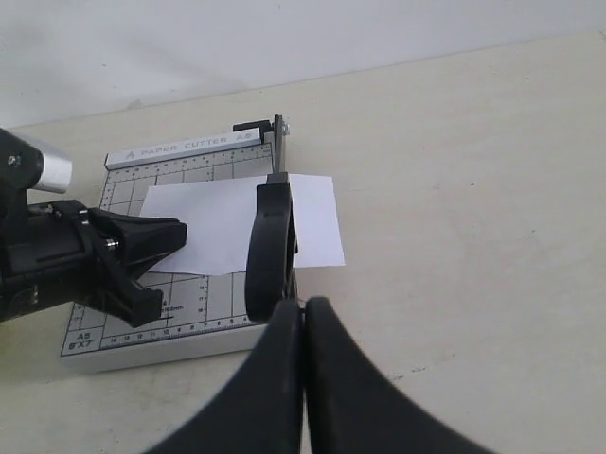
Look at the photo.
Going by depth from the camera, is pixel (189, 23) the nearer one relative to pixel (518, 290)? No
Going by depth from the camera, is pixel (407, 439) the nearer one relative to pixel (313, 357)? Yes
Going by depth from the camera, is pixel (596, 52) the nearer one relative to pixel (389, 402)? No
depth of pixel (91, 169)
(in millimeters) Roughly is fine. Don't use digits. Five hundred forty-four millimetres
